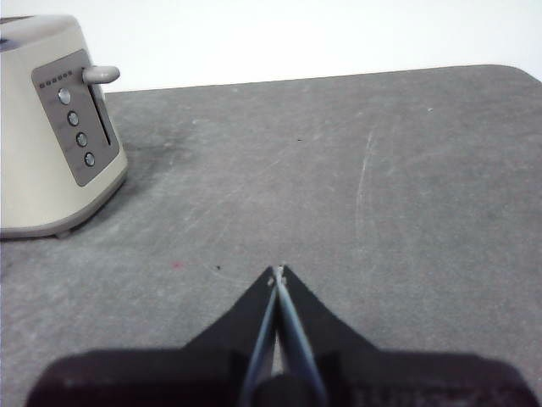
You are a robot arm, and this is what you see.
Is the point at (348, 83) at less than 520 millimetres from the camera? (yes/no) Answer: No.
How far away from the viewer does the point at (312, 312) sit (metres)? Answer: I'd estimate 0.095 metres.
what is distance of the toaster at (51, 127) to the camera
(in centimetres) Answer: The camera is 32.6 centimetres from the toaster at (51, 127).
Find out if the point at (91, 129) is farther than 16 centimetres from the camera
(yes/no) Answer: Yes.
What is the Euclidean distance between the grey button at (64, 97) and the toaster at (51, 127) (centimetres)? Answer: Roughly 3.1 centimetres in a straight line.
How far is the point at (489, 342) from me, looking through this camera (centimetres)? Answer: Its depth is about 23.4 centimetres.
